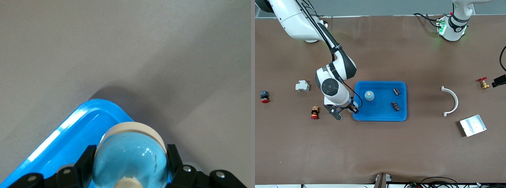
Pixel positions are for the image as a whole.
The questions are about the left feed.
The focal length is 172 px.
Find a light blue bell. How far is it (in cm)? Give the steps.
Position in the image: (133, 153)
Edges: (94, 158), (167, 158)
Span in pixels = 167 − 94 = 73 px
Actual span ≈ 5.3 cm
Depth = focal length × actual span ÷ span in pixels = 172 × 5.3 ÷ 73 = 12.5 cm
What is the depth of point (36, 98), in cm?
23.2
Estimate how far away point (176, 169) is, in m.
0.117
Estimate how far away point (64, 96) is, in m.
0.231
